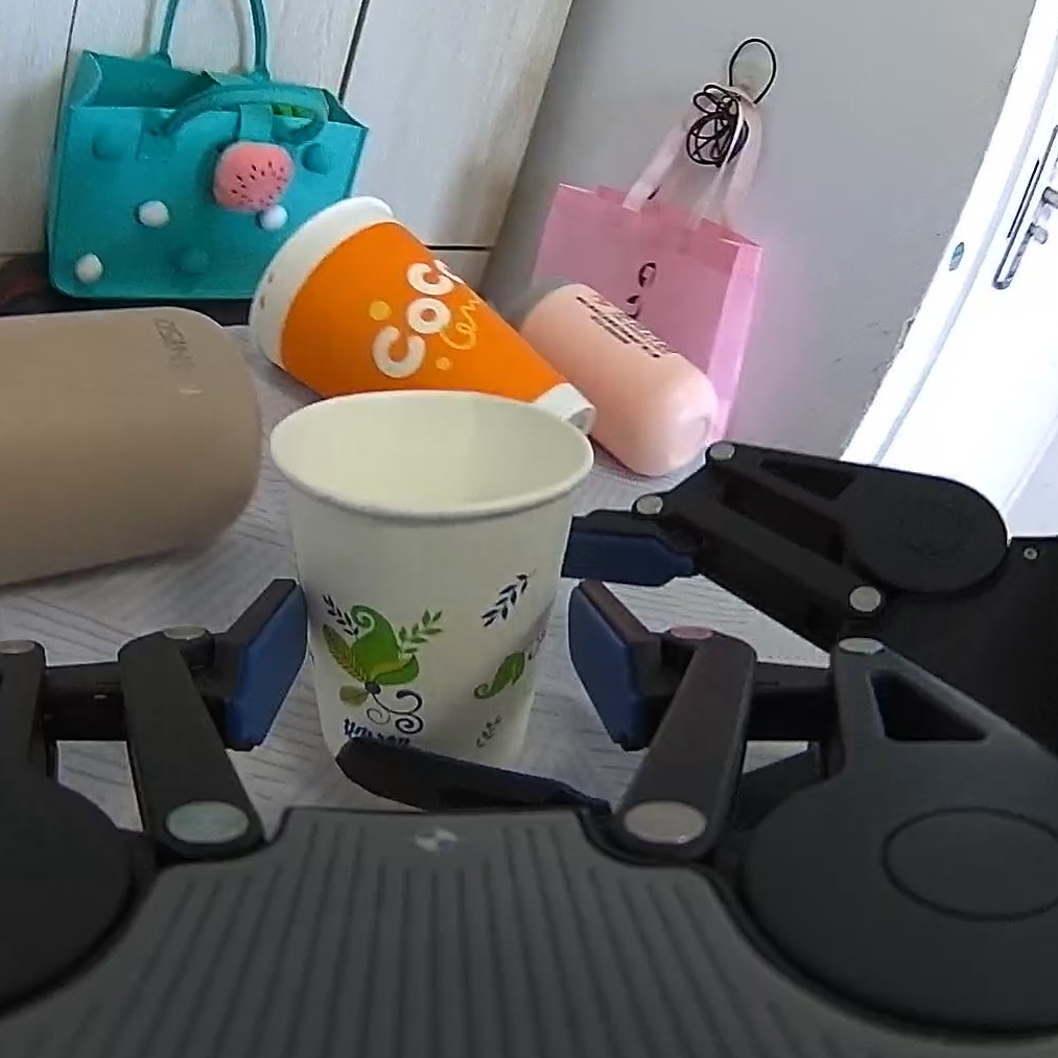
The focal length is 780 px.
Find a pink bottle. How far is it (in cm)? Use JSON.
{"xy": [631, 376], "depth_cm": 36.3}
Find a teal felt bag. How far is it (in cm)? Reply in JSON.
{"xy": [202, 178], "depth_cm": 66.8}
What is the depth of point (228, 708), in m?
0.10
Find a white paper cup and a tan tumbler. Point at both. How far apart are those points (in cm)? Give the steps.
White paper cup: pixel (432, 563), depth ≈ 12.8 cm
Tan tumbler: pixel (67, 450), depth ≈ 18.3 cm
Gap across the image ≈ 9.4 cm
Depth gap = 18.3 - 12.8 = 5.5 cm
Distance = √(gap across the image² + depth gap²) = √(9.4² + 5.5²) = 10.9 cm
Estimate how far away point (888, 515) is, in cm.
16.3
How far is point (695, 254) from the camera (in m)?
0.85
